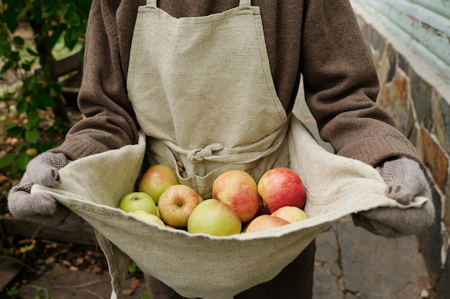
How far off is the gray knitted glove at pixel (x=404, y=194) from whoever took this picture?
A. 37.1 inches
B. 61.0 inches
-> A. 37.1 inches
